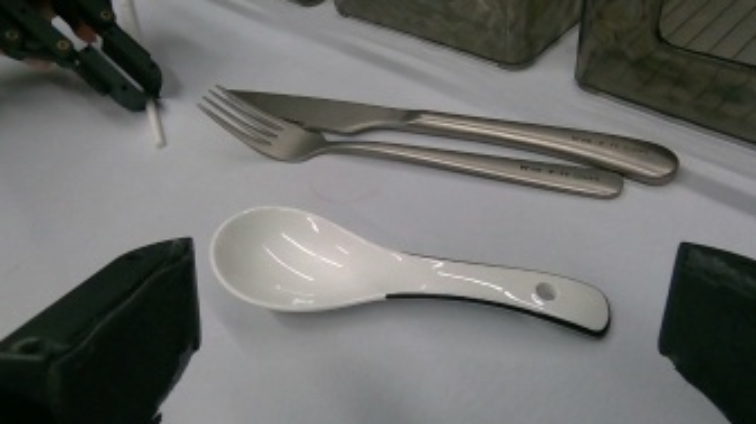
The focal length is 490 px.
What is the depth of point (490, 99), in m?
0.23
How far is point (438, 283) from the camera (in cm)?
16.5
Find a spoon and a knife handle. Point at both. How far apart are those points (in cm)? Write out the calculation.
Spoon: at (294, 265), depth ≈ 17.9 cm
Knife handle: at (631, 155), depth ≈ 18.6 cm
Gap in the image plane ≈ 13.4 cm
Depth gap = 18.6 - 17.9 = 0.7 cm
Distance = sqrt(gap in the image plane^2 + depth gap^2) = sqrt(13.4^2 + 0.7^2) = 13.4 cm
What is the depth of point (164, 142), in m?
0.27
